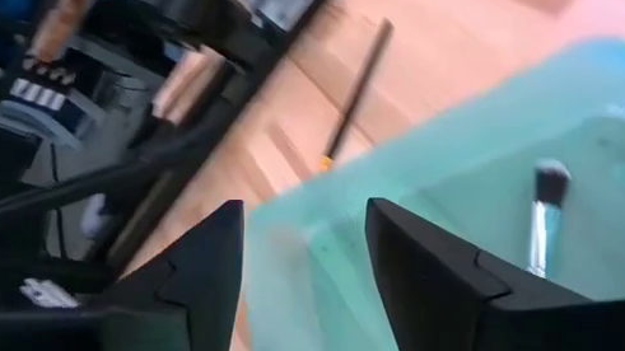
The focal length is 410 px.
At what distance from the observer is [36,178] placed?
327.8 cm

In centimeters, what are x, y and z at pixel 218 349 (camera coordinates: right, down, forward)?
(-1.8, 3.3, 8.0)

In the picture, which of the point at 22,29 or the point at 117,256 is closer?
the point at 117,256

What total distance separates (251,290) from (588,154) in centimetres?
27.8

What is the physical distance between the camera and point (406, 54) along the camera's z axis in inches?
13.58

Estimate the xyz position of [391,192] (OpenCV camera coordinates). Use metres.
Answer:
(0.059, 0.012, 0.321)

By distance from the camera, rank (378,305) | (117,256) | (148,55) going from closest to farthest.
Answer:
(378,305) < (117,256) < (148,55)

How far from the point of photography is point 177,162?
45.8cm

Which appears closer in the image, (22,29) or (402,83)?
(402,83)

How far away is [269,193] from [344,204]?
89 mm

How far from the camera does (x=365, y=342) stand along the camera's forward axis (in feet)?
1.00

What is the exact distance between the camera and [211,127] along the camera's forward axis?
17.82 inches

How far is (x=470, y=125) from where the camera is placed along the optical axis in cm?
29.7

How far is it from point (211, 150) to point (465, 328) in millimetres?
426

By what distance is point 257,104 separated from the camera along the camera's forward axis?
1.468 ft

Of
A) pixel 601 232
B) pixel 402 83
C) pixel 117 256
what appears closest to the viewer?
pixel 601 232

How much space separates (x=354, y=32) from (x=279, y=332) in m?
0.28

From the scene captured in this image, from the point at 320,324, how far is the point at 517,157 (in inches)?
7.34

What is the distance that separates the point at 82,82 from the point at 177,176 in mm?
1238

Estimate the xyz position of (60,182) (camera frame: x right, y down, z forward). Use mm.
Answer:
(-266, 8, 414)

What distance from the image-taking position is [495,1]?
30.9cm

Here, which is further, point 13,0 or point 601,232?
point 13,0

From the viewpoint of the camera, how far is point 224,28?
38.9 cm
